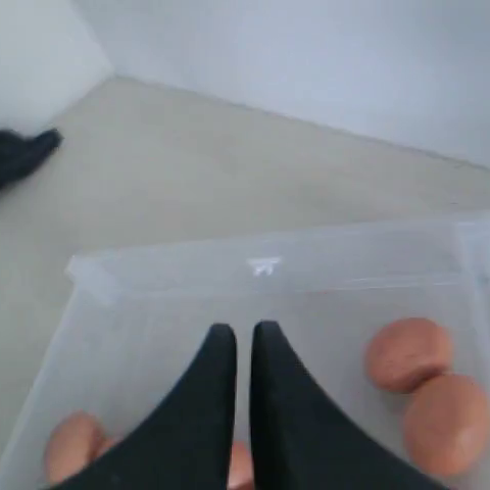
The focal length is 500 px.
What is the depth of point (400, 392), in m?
0.309
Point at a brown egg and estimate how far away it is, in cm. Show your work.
Location: (448, 423)
Opposite edges: (412, 460), (482, 390)
Size in the image = √((482 - 412)² + (460 - 390)²) = 99 px
True size ≈ 5.4 cm
Distance from the camera = focal length · true size / size in the image = 500 · 5.4 / 99 = 27.3 cm
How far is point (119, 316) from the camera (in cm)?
46.6
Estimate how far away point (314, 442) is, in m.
0.071
